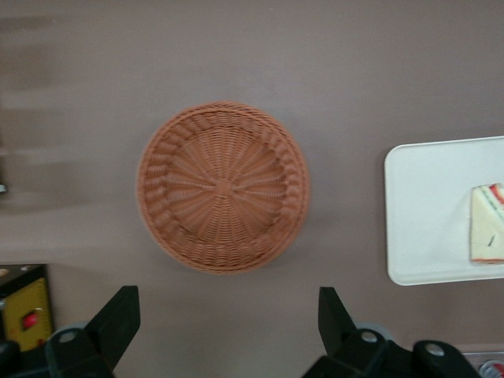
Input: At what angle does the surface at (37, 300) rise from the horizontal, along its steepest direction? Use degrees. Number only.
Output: 89
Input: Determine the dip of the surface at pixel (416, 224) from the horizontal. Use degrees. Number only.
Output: 0
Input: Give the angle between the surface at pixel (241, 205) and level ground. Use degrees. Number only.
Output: 2
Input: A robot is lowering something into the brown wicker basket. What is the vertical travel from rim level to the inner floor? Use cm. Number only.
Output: 4.5
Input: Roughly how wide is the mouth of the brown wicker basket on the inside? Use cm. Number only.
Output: 27.5
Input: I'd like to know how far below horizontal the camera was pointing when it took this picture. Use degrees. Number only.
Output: 83
